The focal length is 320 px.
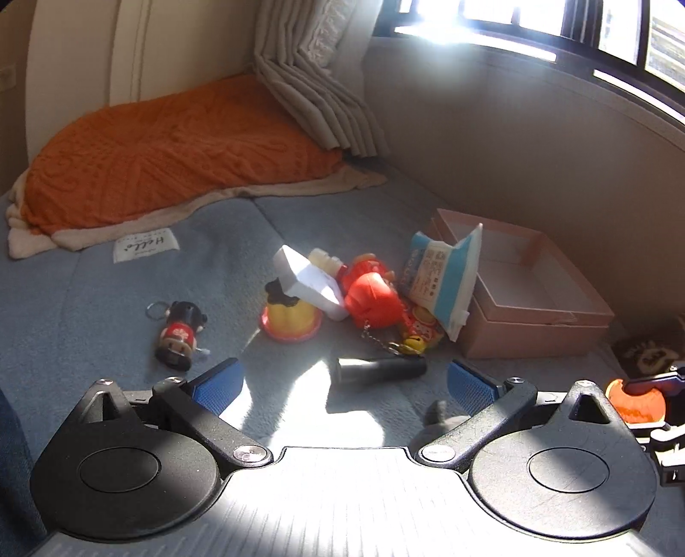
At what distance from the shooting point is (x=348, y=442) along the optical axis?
192mm

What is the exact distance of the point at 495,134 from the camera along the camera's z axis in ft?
1.512

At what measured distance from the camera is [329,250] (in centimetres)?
37.7

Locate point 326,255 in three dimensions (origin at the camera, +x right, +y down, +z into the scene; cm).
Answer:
(-1.9, -2.7, 32.7)

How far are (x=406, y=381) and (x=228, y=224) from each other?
0.296 m

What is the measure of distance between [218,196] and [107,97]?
456 mm

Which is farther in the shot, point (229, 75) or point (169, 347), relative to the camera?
point (229, 75)

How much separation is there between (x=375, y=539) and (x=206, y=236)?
0.389 meters

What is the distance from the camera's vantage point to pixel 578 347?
0.275 metres

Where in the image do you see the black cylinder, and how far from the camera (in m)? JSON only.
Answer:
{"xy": [379, 369], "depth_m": 0.231}

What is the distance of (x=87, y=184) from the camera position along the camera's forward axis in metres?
0.333

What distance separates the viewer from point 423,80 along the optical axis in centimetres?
52.9

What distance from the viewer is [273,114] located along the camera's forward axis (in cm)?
54.8

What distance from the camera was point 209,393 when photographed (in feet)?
0.323

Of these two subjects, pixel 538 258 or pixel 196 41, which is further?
pixel 196 41

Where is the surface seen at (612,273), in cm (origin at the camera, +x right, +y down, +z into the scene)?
(41.4, -1.2, 36.0)

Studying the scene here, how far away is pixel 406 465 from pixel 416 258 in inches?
9.82

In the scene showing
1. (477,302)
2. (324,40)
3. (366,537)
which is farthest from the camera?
(324,40)
